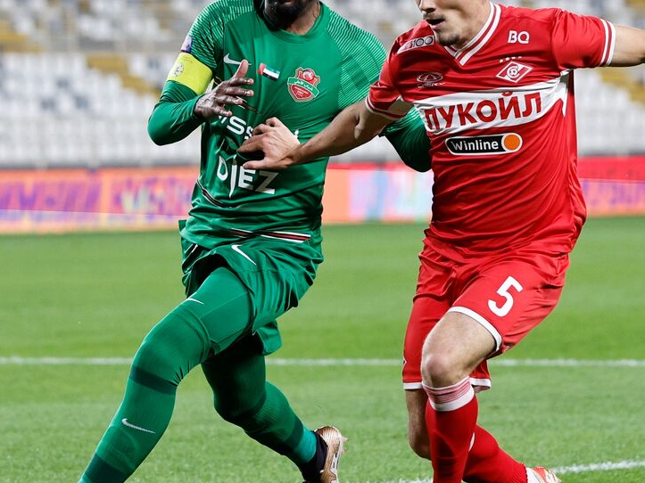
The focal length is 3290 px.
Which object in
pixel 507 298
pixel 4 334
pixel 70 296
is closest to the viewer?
pixel 507 298

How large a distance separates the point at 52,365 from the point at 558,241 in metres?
10.7

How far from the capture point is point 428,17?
974 centimetres

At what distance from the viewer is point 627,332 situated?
2320 centimetres

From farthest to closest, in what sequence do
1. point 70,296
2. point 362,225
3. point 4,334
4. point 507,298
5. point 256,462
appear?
1. point 362,225
2. point 70,296
3. point 4,334
4. point 256,462
5. point 507,298

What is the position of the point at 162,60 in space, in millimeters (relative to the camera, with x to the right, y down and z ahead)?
(-2896, -3292, 59640)

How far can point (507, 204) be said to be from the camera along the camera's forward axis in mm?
10003

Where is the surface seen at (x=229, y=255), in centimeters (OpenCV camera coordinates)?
(-29, 4, 1041)

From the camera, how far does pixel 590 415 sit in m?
16.1

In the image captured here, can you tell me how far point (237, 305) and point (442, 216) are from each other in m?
0.70

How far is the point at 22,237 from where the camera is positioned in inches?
1794

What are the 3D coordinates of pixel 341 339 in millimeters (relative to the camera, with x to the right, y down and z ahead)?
(132, 688, 23173)

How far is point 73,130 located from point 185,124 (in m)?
40.7

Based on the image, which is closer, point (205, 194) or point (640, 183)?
point (205, 194)

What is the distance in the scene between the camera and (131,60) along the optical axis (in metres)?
59.2

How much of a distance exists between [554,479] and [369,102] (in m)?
1.29

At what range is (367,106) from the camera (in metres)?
10.1

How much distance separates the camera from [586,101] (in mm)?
64290

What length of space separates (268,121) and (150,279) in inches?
864

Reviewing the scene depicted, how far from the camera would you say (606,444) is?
14328 millimetres

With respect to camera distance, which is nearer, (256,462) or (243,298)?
(243,298)

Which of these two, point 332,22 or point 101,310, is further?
point 101,310

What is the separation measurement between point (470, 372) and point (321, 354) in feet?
39.7
